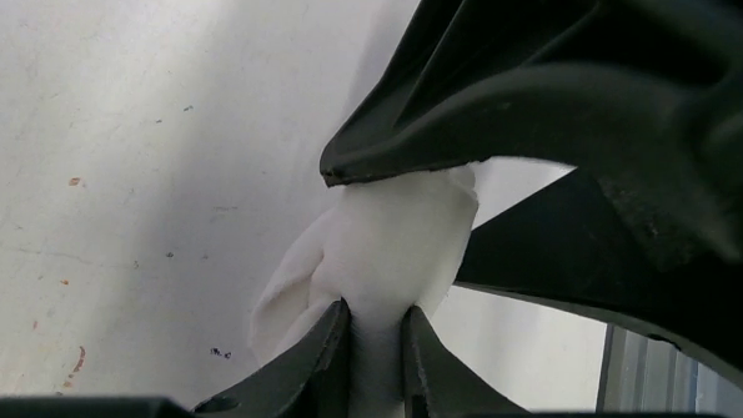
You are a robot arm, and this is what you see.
how far forward along the gripper's pointing direction is the white sock at pixel column 397, row 246 relative to the finger tips
In inches, please.
Answer:
0.4 inches
Sideways distance, fingertips to the white sock at pixel column 397, row 246? In inches, please.
Answer:
right: 0.2 inches
